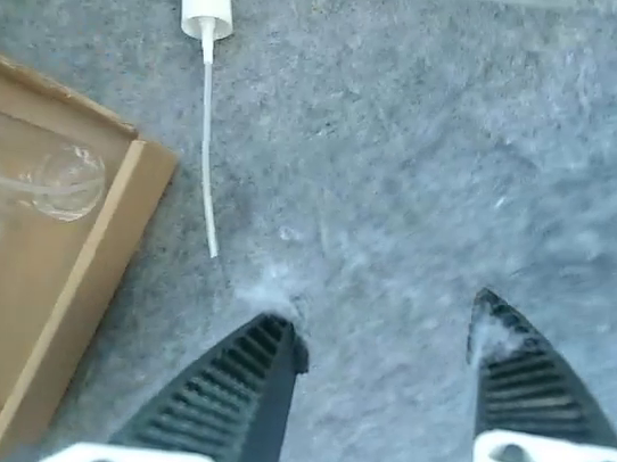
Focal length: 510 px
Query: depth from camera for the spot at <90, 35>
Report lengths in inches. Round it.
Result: 10 in from the camera.
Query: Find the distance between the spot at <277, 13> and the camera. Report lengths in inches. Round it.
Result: Maybe 10 in.
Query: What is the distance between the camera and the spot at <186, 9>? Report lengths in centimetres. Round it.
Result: Roughly 23 cm.
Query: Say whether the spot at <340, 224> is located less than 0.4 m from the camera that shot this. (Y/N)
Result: Y.
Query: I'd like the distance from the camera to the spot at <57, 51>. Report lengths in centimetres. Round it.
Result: Maybe 26 cm.
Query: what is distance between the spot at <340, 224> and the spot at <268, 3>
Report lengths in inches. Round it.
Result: 4 in or so.
